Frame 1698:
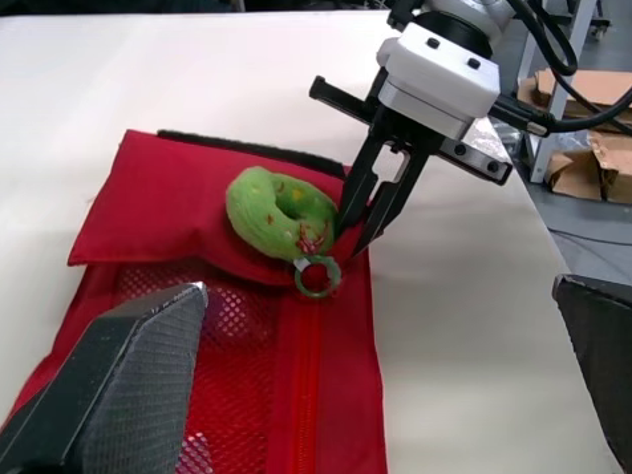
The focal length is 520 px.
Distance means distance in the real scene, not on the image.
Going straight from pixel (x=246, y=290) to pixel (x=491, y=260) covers 15.6 cm.
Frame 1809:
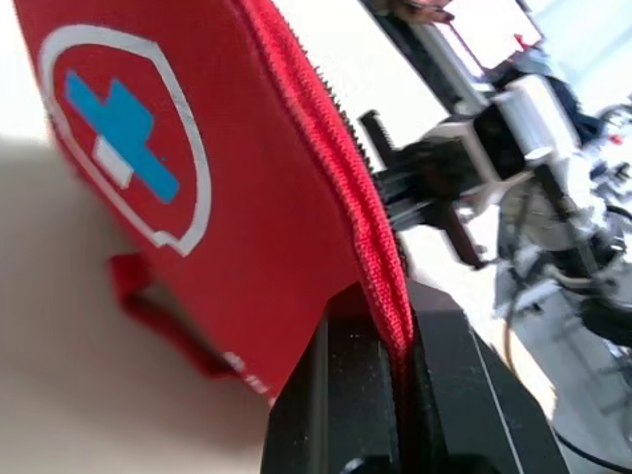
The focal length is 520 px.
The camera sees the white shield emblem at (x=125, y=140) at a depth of 14.8 cm.
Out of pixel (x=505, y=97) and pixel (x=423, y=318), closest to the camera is pixel (x=423, y=318).
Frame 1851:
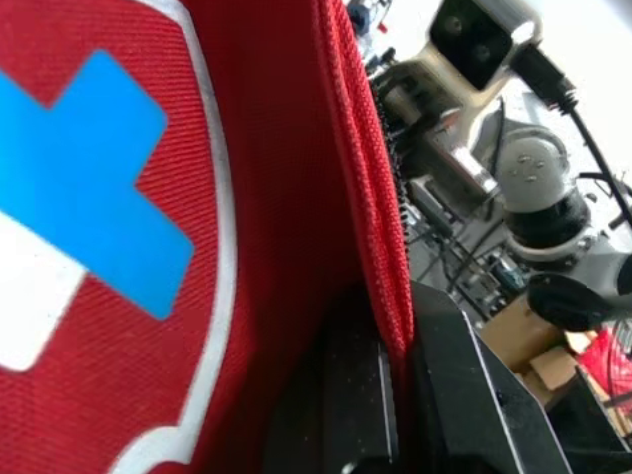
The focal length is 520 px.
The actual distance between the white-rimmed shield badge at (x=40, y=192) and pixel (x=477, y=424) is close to 5.9 cm.
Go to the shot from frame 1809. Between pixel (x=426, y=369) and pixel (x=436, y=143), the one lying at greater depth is pixel (x=436, y=143).
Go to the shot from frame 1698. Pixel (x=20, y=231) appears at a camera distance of 35.1 cm.
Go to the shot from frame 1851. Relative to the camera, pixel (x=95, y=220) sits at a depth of 7.0 cm.
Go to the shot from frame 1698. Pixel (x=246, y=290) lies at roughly 29.1 cm from the camera.
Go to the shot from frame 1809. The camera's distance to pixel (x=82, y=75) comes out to 14.3 cm.
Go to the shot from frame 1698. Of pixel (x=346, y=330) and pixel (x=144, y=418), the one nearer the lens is pixel (x=144, y=418).
